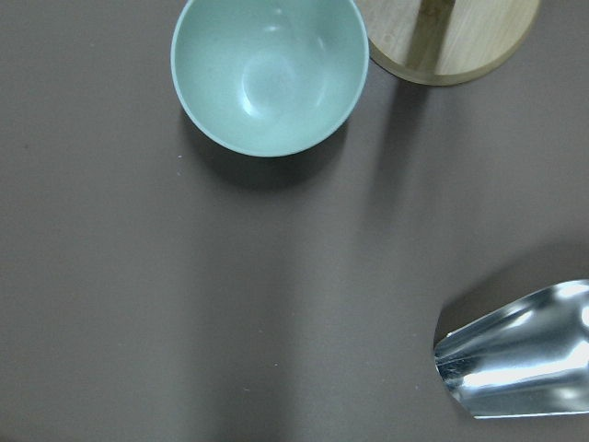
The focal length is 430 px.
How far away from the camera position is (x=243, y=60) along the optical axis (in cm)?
33.4

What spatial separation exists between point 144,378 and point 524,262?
1.067ft

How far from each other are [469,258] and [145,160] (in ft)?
0.905

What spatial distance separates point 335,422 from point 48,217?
0.295 meters

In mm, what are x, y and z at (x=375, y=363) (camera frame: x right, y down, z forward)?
(66, 117, 348)

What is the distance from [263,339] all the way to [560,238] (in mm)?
251

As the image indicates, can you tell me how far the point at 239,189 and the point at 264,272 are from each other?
71 mm

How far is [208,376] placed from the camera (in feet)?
1.167

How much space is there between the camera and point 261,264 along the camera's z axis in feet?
1.150

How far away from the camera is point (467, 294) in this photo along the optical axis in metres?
0.342

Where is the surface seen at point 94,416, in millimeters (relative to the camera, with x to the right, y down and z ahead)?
(-172, 168, 362)

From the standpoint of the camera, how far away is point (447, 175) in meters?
0.340

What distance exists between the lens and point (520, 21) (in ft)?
1.064

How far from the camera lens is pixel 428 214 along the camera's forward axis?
0.342 m

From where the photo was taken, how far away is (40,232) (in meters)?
0.360

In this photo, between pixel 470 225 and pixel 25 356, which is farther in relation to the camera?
pixel 25 356

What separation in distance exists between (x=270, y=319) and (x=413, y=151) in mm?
180

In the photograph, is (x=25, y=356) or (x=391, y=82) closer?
(x=391, y=82)

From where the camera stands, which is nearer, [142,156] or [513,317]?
[513,317]

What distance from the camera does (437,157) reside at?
0.340 m

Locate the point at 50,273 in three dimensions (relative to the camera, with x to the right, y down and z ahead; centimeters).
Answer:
(-20.8, 4.5, 36.0)
